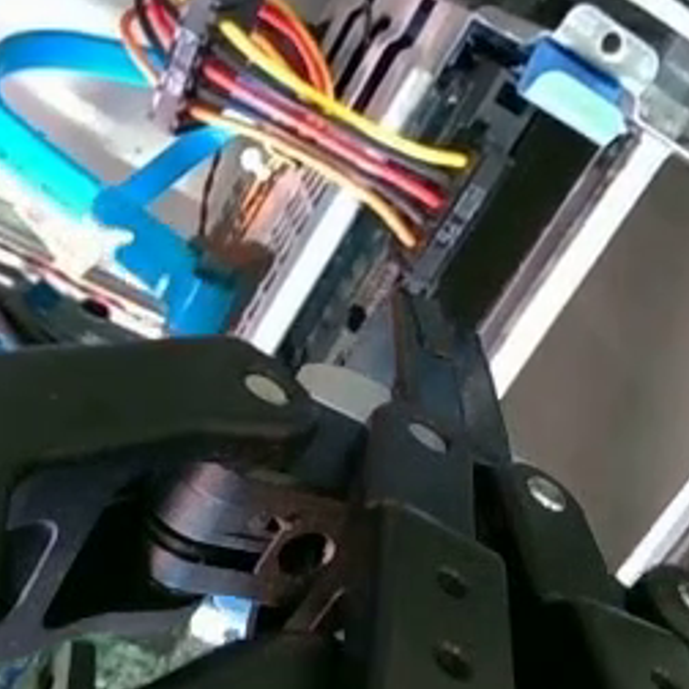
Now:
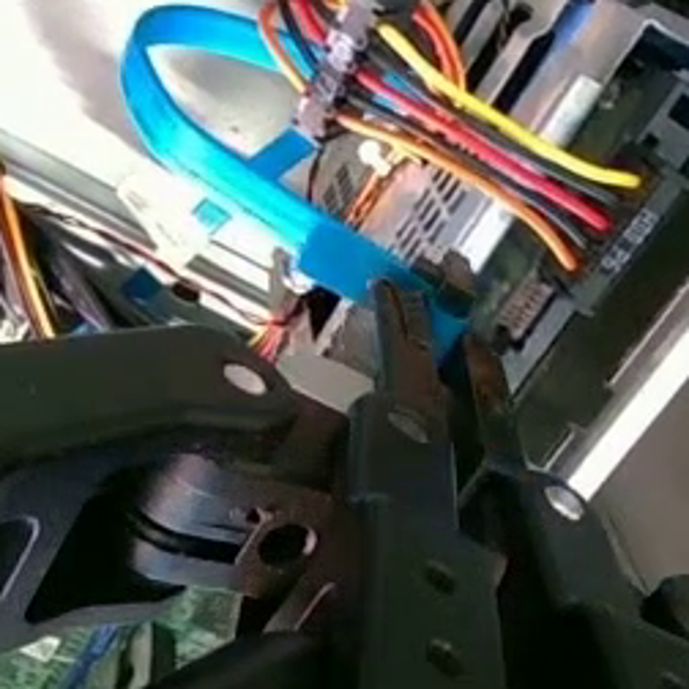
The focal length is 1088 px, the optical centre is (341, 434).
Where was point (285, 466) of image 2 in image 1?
moved
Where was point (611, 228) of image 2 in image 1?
[443, 205]
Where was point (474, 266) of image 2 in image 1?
[325, 250]
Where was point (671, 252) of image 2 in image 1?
[502, 226]
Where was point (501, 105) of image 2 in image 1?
[357, 104]
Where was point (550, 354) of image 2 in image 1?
hidden
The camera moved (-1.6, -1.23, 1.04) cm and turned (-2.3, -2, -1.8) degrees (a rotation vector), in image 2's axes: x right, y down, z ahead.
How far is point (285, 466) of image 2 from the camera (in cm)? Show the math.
Same point in image 1: it moved, so can't triangulate
Depth by eye ≈ 11.7 cm
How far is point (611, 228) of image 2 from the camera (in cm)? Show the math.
Same point in image 1: (443, 205)
Lens distortion: small
Without the rotation = (443, 205) rotated by (2.3, 2, 1.8) degrees = (491, 162)
Disparity in x = 491 - 611 = -120 px
Pixels from centre = 491 - 341 = 150 px
Depth = (focal length * move right - pixels from centre * move ahead) / disparity = (1088 * (-1.6) - 150 * 1.04) / (-120) = (-1740.8 - 156) / (-120) = -1896.8 / (-120) = 15.8 cm
